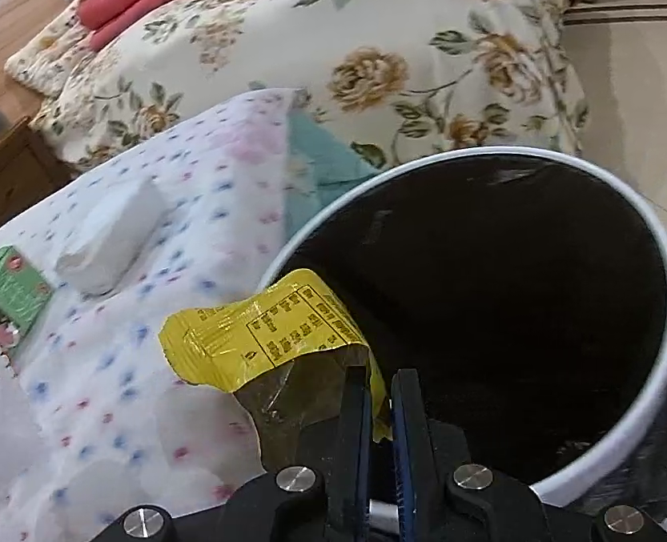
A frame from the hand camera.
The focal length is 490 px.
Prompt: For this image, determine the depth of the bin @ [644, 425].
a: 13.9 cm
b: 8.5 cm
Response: a

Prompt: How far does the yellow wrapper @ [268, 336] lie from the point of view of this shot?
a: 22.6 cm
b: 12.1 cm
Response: b

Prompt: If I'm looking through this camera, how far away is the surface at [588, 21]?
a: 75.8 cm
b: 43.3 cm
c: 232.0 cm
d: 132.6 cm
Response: d

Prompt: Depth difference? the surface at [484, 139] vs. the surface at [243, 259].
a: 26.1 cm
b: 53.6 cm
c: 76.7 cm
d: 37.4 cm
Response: b

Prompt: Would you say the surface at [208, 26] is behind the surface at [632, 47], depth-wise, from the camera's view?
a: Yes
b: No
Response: b

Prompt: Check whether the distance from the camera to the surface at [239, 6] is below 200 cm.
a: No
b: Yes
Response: b

